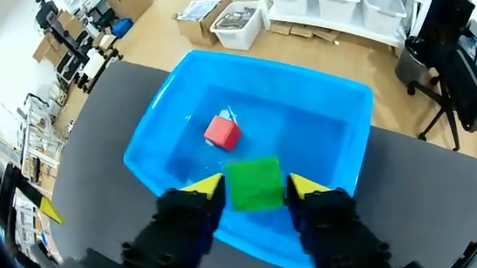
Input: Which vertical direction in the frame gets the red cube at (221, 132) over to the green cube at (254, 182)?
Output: down
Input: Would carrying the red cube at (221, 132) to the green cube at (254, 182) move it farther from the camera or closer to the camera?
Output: closer
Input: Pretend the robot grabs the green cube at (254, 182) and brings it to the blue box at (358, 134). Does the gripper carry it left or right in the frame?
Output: right
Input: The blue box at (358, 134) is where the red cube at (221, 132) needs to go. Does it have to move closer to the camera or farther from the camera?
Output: closer
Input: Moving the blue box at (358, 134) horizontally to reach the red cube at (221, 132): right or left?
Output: left
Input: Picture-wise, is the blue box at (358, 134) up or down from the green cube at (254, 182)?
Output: up
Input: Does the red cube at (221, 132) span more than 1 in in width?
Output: yes
